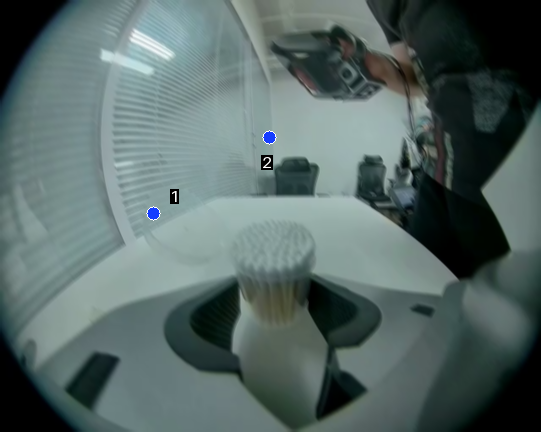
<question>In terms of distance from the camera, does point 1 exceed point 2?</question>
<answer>no</answer>
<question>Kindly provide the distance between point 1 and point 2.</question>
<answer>1.792 m</answer>
